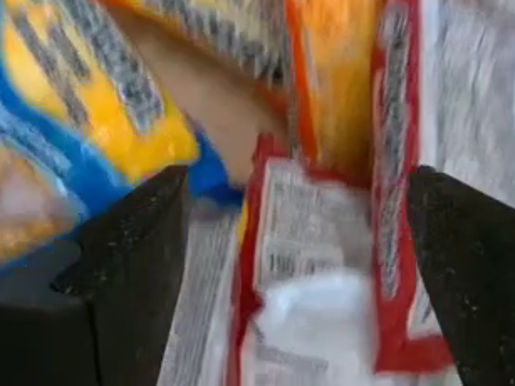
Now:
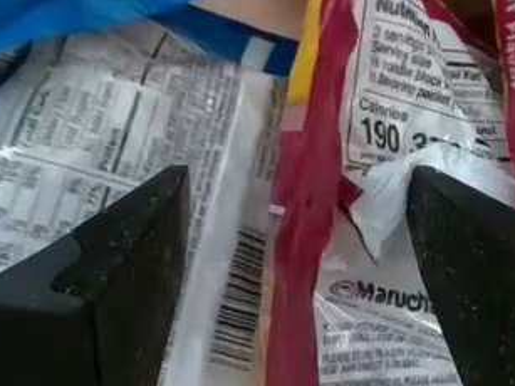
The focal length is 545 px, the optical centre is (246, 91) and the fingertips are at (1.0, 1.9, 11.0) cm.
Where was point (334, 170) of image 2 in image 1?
[250, 289]
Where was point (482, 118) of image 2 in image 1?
[353, 246]
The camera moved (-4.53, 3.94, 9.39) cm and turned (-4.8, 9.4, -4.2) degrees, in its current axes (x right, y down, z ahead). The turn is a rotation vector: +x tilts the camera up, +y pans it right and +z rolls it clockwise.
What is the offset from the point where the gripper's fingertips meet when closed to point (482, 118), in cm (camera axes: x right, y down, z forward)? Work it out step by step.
In image 1: (353, 246)
Lens distortion: small
With the camera's turn undone = (353, 246) rotated by (4.8, -9.4, 4.2) degrees = (252, 199)
Parallax in x = 252 − 482 = -230 px
Pixels from centre = 252 − 246 = 6 px
Depth = (focal length × move right − pixels from centre × move ahead) ÷ parallax = (545 × (-4.53) − 6 × 9.39) ÷ (-230) = (-2468.85 − 56.34) ÷ (-230) = -2525.19 ÷ (-230) = 11.0 cm
Right of the camera = (x − centre x) × depth ÷ focal length = (482 − 246) × 11.0 ÷ 545 = 4.8 cm
Down from the camera = (y − centre y) × depth ÷ focal length = (118 − 91) × 11.0 ÷ 545 = 0.5 cm
Offset = (right, down, depth) − fingertips = (4.8, 0.5, 11.0) − (1.0, 1.9, 11.0) = (3.8, -1.4, 0.0) cm
If I closed now, would that point be between the fingertips? maybe
